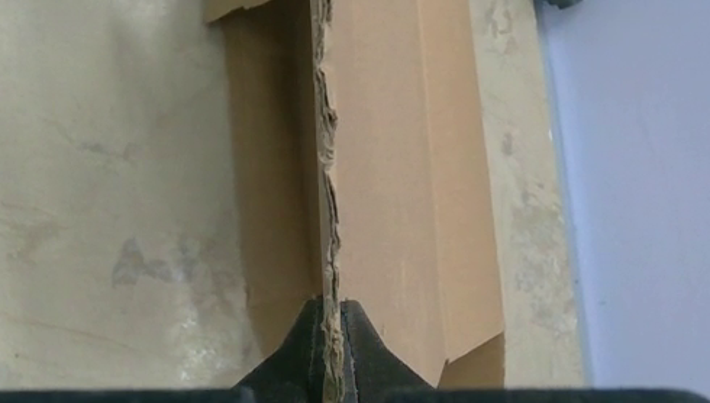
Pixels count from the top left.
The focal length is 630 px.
hey which is further back, the spot at pixel (568,306) or the spot at pixel (100,370)
Reply in plain English. The spot at pixel (568,306), I'd say.
How far is the spot at pixel (607,45) away from the spot at pixel (306,142)? Reply in plain English. Around 14.1 inches.
Farther one, the spot at pixel (306,142) or the spot at pixel (607,45)? Reply in plain English. The farther one is the spot at pixel (607,45).
how far away is the spot at pixel (165,293) from the spot at pixel (100,370)
Reply in plain English. 2.5 inches
